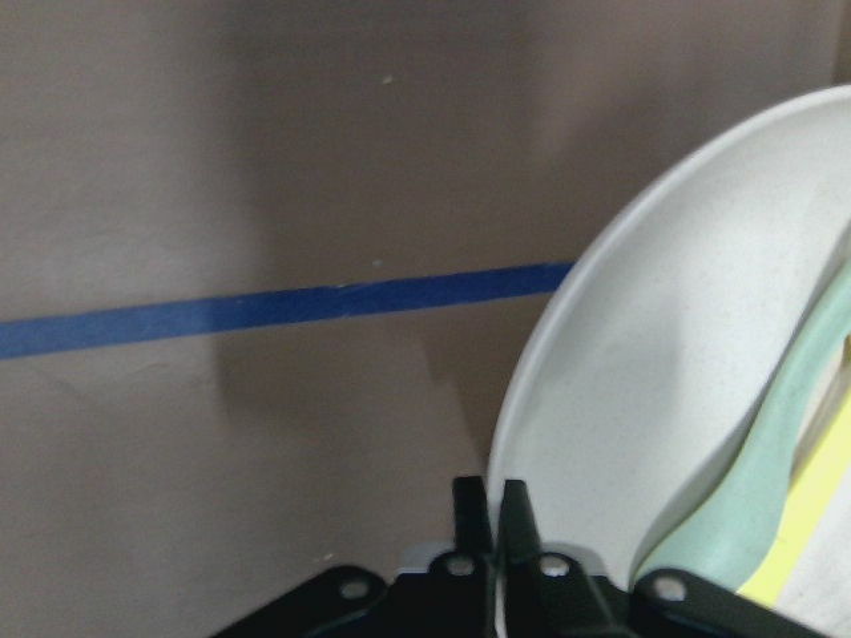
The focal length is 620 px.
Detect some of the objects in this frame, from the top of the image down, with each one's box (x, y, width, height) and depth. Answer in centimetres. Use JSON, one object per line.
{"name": "mint green spoon", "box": [636, 259, 215, 332], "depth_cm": 19.8}
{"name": "yellow object", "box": [738, 389, 113, 218], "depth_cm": 21.8}

